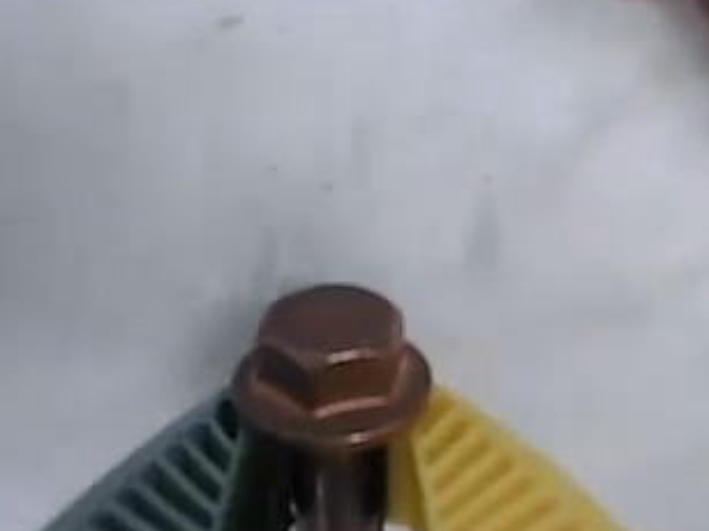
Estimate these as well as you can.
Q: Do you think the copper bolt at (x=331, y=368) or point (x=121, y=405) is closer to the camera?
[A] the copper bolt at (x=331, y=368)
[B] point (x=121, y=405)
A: [A] the copper bolt at (x=331, y=368)
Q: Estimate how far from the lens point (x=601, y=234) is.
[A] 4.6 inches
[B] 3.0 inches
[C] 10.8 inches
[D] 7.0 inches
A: [A] 4.6 inches
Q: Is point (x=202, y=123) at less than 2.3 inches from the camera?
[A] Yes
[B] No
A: [B] No
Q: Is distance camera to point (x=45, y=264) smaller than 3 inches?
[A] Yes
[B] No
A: [B] No
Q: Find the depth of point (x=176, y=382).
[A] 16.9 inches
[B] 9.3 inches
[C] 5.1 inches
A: [C] 5.1 inches
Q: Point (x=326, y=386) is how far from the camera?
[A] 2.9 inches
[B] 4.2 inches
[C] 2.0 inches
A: [B] 4.2 inches
